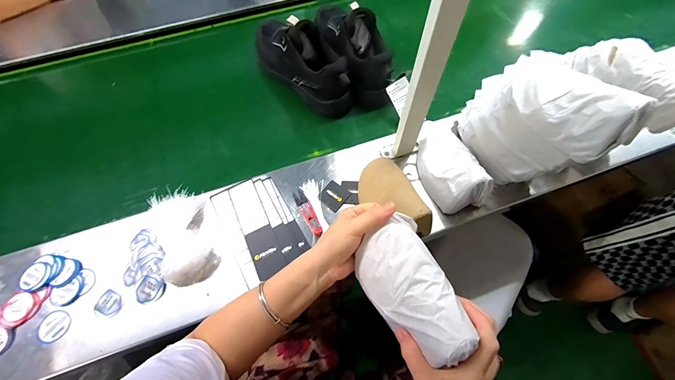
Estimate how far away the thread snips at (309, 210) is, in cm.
54.8
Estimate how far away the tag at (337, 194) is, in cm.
56.0
